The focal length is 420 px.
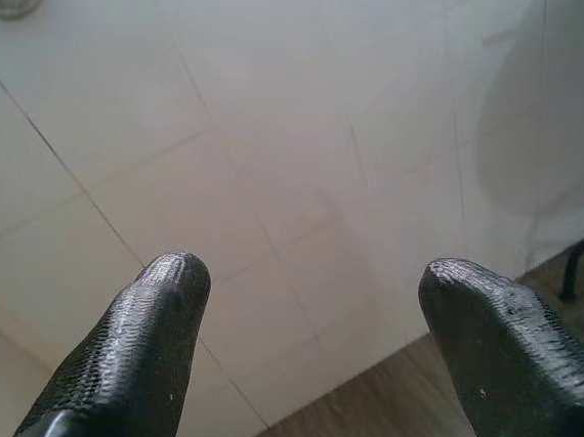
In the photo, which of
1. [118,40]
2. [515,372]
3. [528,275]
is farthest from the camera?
[528,275]

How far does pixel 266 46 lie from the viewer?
1.786 feet

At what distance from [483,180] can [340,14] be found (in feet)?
1.49

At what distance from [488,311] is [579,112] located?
96.0cm

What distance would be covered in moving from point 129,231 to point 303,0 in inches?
15.48

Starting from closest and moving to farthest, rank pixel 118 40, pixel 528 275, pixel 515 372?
pixel 515 372 < pixel 118 40 < pixel 528 275

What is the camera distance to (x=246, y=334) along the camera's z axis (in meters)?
0.79

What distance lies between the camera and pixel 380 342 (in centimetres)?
95.2

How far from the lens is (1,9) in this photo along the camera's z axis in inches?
16.77

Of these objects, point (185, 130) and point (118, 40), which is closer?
point (118, 40)

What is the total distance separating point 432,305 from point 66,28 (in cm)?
51.2

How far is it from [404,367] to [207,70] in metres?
0.75

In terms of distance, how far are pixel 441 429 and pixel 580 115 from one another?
685 mm

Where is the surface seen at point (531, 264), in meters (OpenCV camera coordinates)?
(0.588, 0.114, 1.022)

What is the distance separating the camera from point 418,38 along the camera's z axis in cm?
62.0

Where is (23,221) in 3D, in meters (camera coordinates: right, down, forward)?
(-0.351, 0.004, 0.539)

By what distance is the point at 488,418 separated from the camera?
0.07m

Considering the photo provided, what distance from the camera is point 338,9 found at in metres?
0.56

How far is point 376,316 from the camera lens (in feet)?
2.96

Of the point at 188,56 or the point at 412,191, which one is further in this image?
the point at 412,191

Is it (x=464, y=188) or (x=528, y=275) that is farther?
(x=528, y=275)

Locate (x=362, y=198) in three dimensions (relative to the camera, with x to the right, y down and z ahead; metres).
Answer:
(0.123, -0.036, 0.738)

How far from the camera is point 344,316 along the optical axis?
0.86 metres
